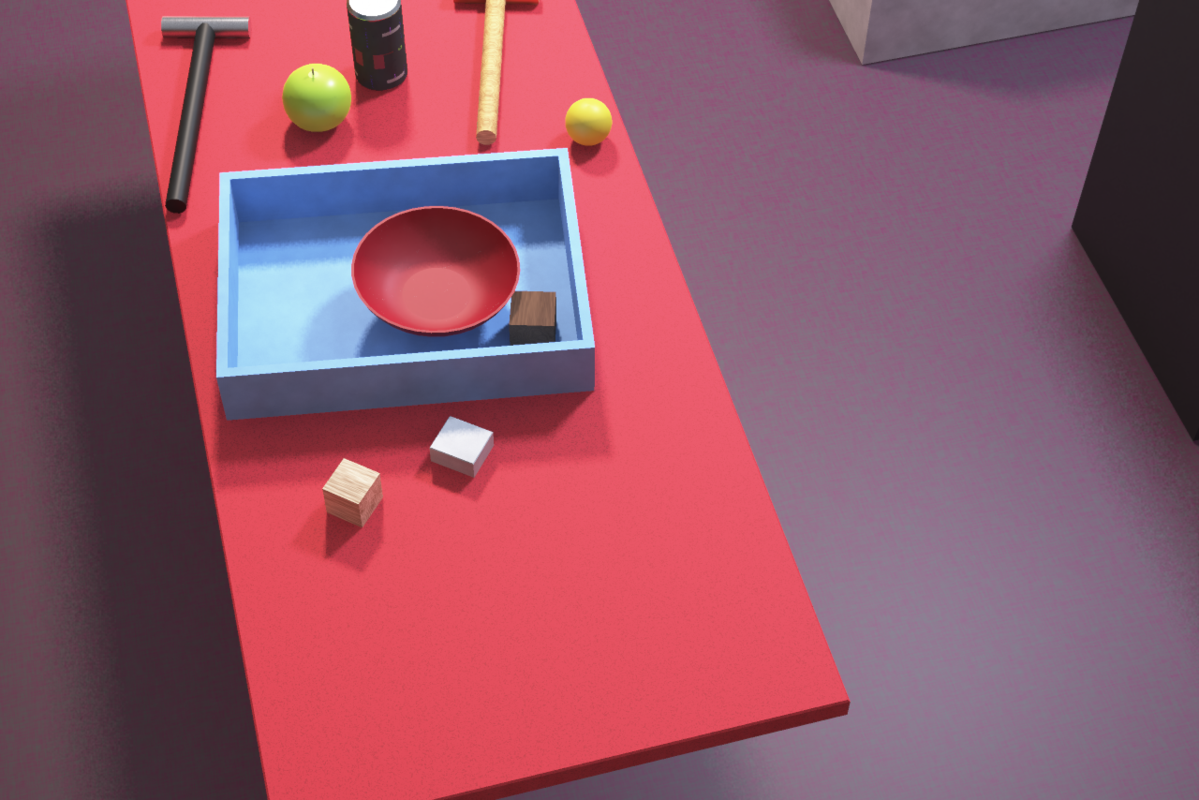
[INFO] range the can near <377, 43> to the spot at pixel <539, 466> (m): 0.6
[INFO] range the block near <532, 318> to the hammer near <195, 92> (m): 0.6
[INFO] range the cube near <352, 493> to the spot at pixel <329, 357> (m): 0.2
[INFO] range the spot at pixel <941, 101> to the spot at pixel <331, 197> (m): 1.6
